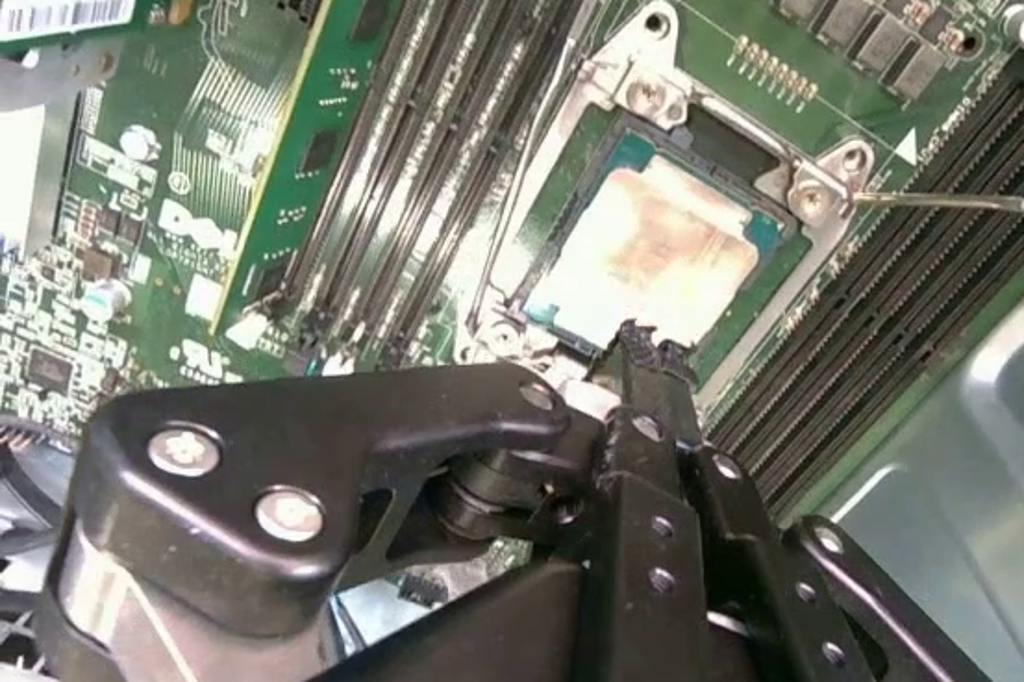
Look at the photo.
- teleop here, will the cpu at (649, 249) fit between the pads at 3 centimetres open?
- No
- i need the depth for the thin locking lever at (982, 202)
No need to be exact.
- Approximately 17 centimetres
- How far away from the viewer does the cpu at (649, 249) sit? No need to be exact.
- Approximately 18 centimetres
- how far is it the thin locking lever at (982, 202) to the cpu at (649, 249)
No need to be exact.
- Approximately 8 centimetres
